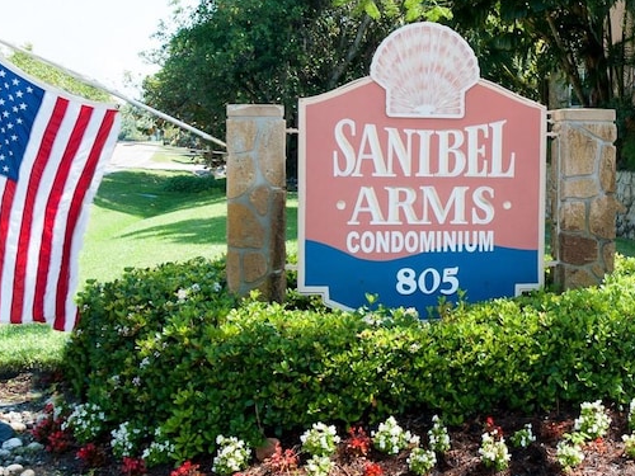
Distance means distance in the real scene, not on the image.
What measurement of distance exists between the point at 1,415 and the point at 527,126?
394 cm

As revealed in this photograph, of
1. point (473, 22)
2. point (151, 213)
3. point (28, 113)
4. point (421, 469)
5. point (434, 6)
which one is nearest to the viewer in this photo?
point (421, 469)

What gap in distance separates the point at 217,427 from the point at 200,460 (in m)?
0.20

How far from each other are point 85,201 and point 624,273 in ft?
12.7

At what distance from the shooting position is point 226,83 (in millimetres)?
25504

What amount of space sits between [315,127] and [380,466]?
213 cm

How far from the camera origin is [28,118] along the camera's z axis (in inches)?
205

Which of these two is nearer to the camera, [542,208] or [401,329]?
[401,329]

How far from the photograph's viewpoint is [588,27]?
16886 mm

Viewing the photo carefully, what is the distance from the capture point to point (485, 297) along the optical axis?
5.94 m

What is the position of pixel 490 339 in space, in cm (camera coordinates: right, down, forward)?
(92, 54, 487)

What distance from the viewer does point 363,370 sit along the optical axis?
469 cm

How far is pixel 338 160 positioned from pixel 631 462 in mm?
2390

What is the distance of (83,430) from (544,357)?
260cm

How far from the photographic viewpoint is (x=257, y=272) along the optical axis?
5.55 m

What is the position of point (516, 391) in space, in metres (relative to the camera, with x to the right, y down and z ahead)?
(1.07, 0.83, 4.91)

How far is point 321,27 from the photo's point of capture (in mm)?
25647

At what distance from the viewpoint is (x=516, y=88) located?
2043 cm

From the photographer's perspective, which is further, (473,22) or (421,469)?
(473,22)

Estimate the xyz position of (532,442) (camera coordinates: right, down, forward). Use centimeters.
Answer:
(110, 104, 465)

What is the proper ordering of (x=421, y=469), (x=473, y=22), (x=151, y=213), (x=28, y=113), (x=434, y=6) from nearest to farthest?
(x=421, y=469) → (x=28, y=113) → (x=434, y=6) → (x=473, y=22) → (x=151, y=213)

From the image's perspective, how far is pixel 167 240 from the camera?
14.9 m

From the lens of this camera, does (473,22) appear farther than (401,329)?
Yes
